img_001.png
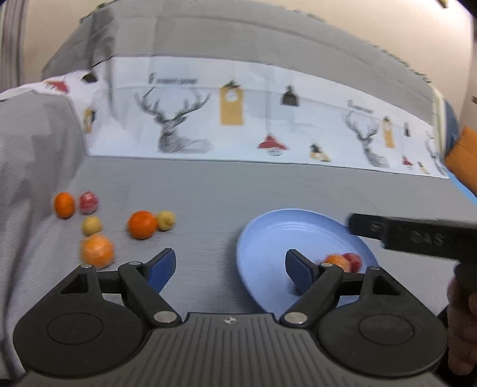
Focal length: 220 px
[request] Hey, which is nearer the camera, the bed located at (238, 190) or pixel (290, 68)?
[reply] The bed located at (238, 190)
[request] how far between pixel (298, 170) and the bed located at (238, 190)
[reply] About 0.18 m
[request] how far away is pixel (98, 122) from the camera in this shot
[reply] About 0.44 m
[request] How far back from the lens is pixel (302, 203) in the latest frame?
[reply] About 0.39 m
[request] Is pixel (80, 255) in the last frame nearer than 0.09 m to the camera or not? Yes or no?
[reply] No
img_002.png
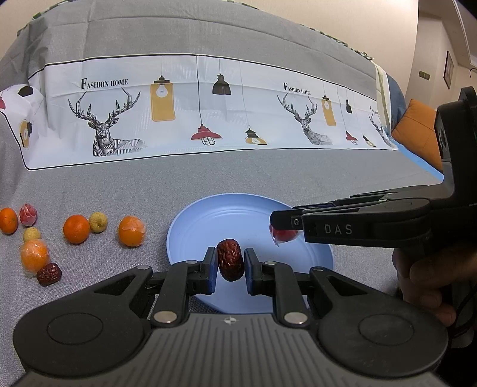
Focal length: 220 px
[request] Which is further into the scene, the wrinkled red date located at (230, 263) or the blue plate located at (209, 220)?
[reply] The blue plate
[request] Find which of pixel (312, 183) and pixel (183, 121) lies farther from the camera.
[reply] Pixel (183, 121)
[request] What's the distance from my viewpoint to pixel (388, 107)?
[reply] About 1.04 m
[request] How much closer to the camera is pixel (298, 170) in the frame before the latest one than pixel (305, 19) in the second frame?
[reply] 0.23 m
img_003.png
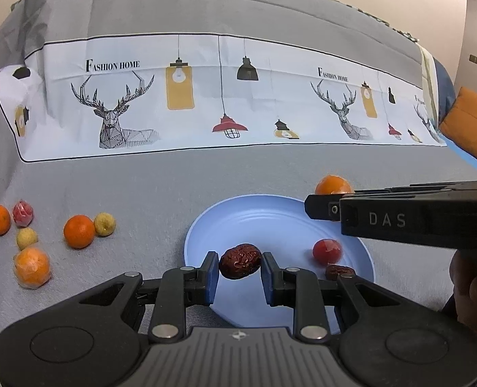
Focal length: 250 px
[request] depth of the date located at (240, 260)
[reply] About 0.14 m
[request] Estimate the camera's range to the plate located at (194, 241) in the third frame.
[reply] About 0.25 m
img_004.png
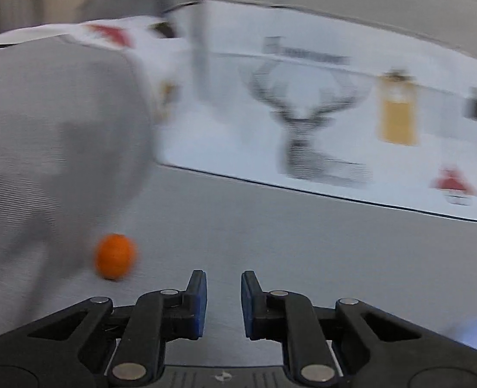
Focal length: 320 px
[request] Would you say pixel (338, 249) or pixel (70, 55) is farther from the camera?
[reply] Pixel (338, 249)
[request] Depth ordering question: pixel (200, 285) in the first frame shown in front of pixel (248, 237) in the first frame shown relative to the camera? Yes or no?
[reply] Yes
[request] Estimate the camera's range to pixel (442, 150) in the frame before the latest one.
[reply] About 0.81 m
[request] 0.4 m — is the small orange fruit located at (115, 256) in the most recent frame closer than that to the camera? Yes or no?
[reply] Yes
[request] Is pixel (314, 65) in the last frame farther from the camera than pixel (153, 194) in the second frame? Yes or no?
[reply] Yes
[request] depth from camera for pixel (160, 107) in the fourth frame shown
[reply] About 0.37 m
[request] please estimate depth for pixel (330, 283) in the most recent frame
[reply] About 0.27 m
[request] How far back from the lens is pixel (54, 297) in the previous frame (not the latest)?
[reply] About 0.18 m
